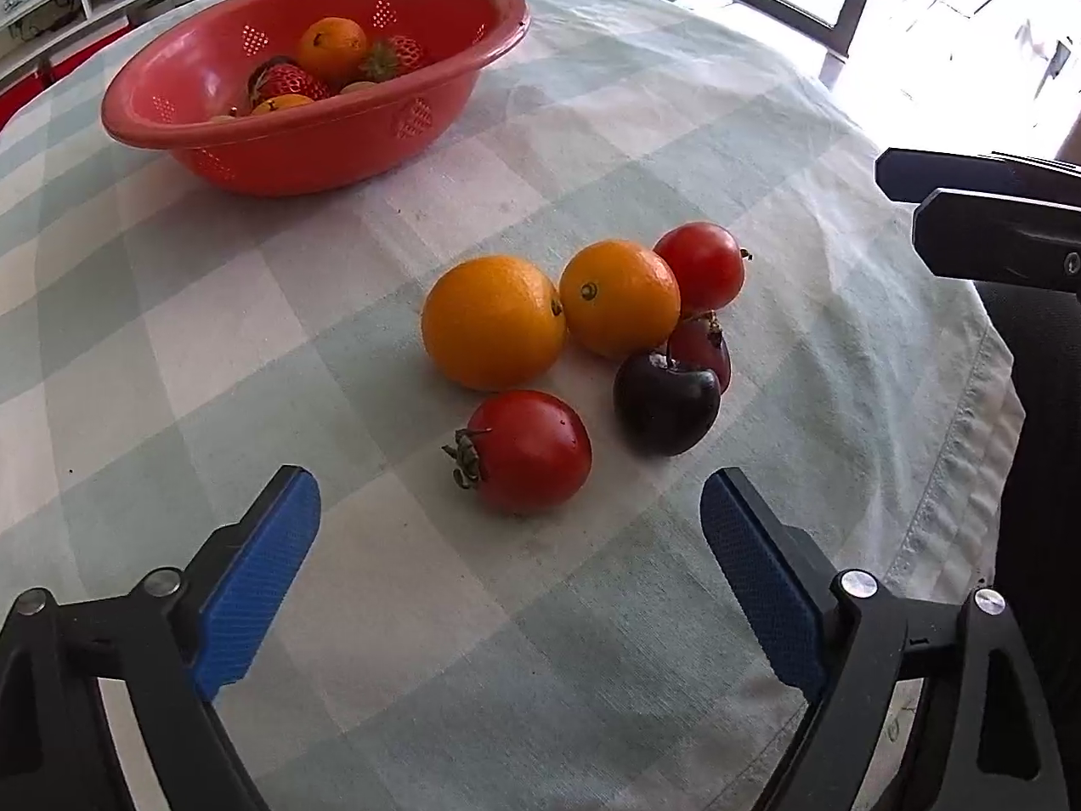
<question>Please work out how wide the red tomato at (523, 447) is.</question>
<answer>3.2 centimetres</answer>
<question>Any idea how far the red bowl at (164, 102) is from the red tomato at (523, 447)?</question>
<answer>23.2 centimetres</answer>
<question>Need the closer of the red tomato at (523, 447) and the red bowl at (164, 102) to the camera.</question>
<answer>The red tomato</answer>
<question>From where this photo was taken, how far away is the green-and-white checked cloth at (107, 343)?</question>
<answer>15.7 centimetres</answer>
